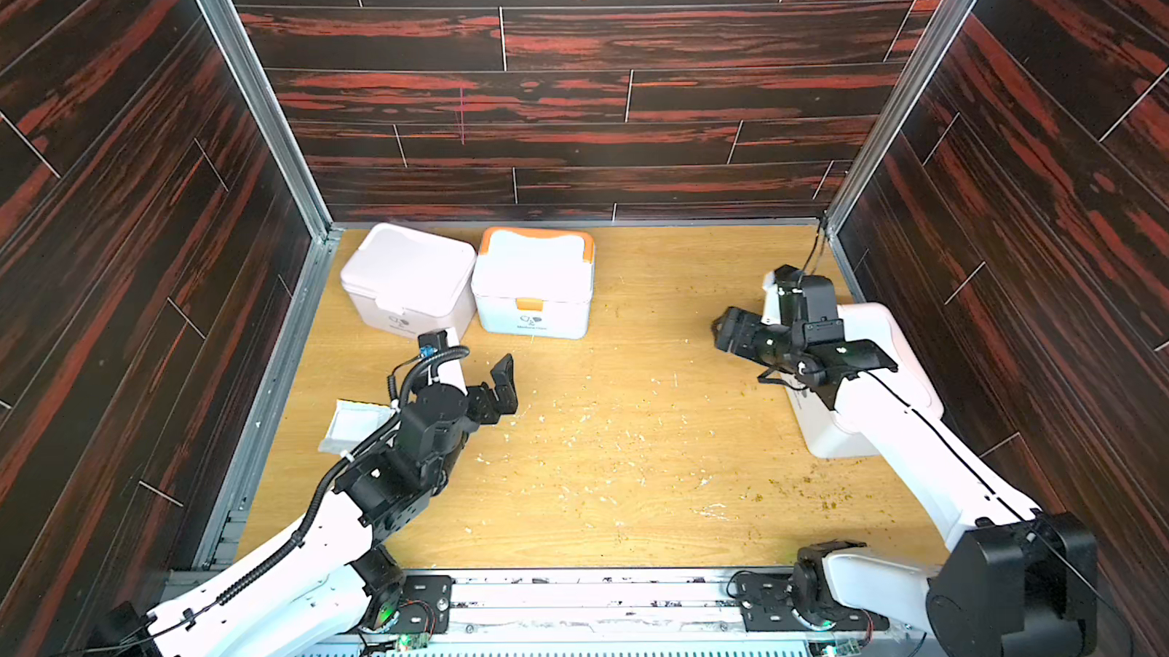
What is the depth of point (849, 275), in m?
1.193
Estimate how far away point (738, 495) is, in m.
0.856
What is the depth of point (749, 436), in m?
0.916
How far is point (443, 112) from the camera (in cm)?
100.8
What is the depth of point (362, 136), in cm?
106.0
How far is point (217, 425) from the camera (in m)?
0.893
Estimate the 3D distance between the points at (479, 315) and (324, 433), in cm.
33.2
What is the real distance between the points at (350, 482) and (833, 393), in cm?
52.7
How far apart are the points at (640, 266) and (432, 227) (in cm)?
48.3
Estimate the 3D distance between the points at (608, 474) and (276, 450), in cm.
56.2
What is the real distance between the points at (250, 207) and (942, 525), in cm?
107.4
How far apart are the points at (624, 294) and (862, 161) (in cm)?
55.8
